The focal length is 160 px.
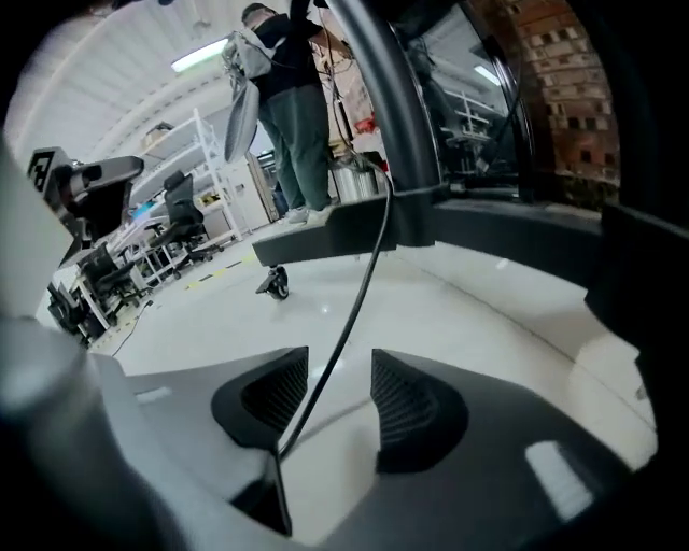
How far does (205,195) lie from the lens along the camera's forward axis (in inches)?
66.03

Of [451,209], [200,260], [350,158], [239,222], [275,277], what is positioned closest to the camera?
[451,209]

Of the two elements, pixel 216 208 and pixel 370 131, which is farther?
pixel 216 208

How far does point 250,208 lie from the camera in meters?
2.888

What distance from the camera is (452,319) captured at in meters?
0.161

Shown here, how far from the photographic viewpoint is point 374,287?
10.16 inches

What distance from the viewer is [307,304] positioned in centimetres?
26.9

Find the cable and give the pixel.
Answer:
(366, 274)

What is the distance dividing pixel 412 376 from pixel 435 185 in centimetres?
16.1

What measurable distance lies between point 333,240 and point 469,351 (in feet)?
0.624

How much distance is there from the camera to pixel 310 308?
25.5 centimetres

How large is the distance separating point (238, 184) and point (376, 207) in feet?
11.973

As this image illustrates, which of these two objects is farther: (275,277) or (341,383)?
(275,277)

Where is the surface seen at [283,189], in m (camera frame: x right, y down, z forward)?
(-0.401, -0.556, 1.005)

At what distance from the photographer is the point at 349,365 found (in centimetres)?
15.0

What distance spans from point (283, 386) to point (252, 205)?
11.856ft

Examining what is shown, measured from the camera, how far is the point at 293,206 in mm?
1079

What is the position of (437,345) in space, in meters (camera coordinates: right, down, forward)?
(0.094, 0.074, 0.140)
